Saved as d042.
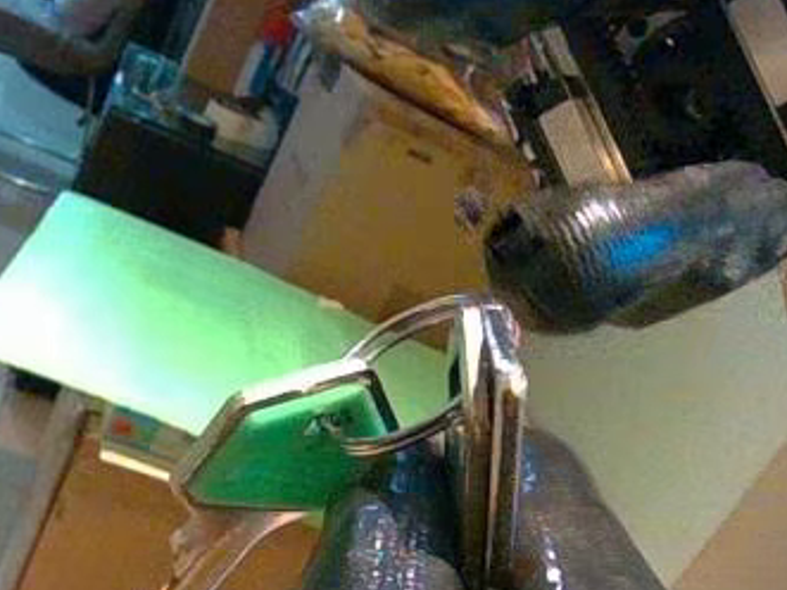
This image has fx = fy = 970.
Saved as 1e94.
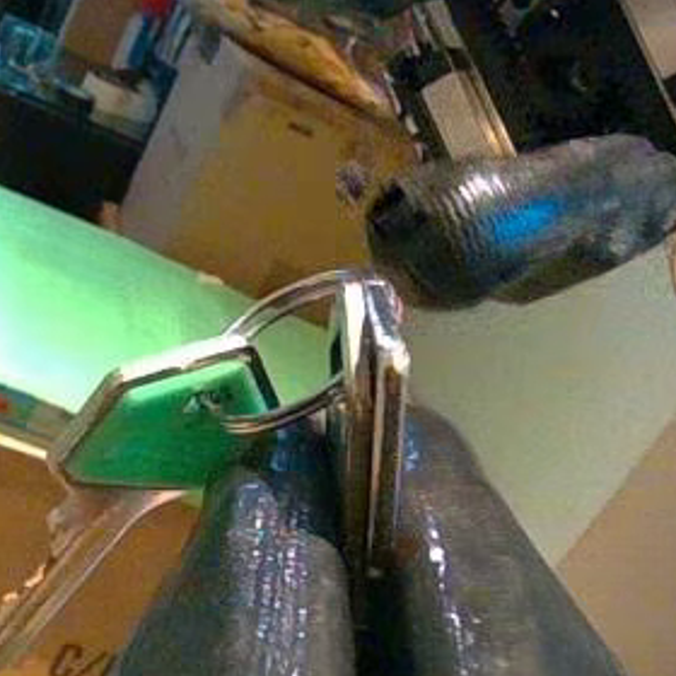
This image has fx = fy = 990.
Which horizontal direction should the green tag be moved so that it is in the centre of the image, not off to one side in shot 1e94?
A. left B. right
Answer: B
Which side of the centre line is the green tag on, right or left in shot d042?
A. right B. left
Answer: B
